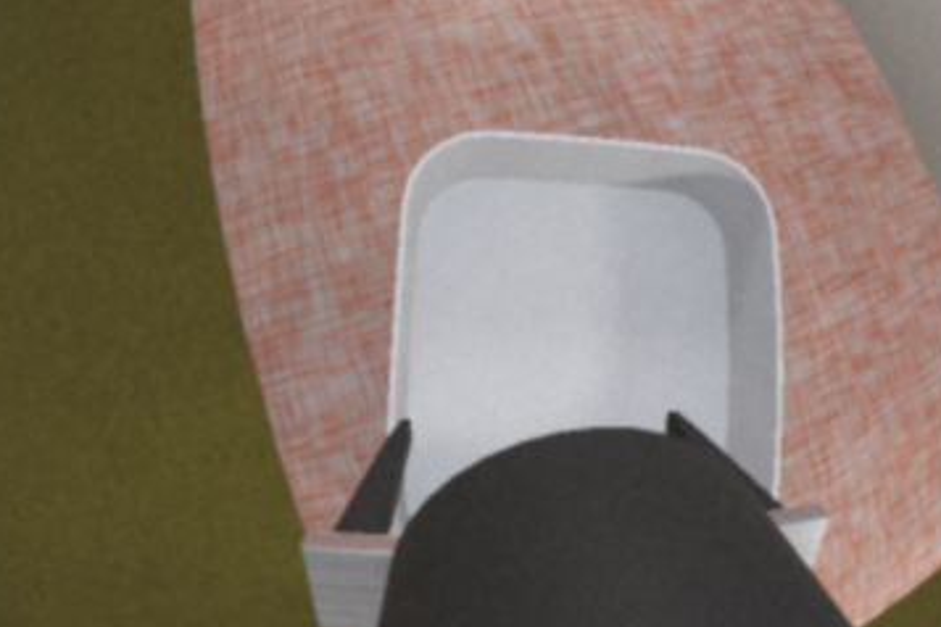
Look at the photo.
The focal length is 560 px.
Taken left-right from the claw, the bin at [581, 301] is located 1.9 inches right.
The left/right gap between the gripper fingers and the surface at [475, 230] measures 0.8 inches left.
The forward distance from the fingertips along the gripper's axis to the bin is 7.6 inches.
